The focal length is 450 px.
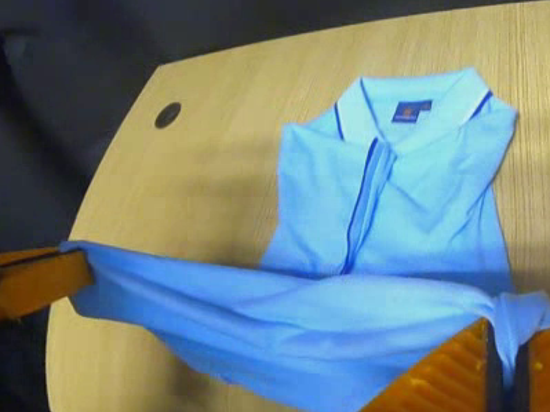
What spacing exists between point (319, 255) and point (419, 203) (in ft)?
0.35

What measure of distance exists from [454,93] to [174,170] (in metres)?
0.39

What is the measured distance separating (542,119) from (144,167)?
0.56 m

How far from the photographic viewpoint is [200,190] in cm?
55.9

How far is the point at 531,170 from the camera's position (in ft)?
1.07

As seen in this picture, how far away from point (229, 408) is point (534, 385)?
14.00 inches

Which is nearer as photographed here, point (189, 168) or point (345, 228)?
point (345, 228)

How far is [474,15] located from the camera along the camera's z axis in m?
0.46

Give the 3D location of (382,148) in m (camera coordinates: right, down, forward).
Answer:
(0.106, -0.065, 0.424)

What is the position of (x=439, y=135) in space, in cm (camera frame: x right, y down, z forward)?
(15.6, -7.6, 39.5)

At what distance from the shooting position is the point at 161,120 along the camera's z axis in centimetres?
71.6

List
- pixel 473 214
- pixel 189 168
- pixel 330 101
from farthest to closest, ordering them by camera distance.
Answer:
pixel 189 168 > pixel 330 101 > pixel 473 214

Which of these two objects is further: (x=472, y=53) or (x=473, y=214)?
(x=472, y=53)

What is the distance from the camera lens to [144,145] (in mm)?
703

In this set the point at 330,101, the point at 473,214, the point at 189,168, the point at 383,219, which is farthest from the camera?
the point at 189,168

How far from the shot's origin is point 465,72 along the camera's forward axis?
414 mm

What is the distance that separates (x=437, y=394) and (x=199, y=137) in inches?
22.29

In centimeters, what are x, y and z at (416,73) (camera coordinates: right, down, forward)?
(15.7, -17.2, 46.5)

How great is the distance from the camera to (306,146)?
0.49 m

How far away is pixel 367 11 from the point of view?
0.53 m

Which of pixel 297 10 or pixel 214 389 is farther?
pixel 297 10

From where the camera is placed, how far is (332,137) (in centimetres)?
47.4

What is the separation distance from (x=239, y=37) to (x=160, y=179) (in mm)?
267
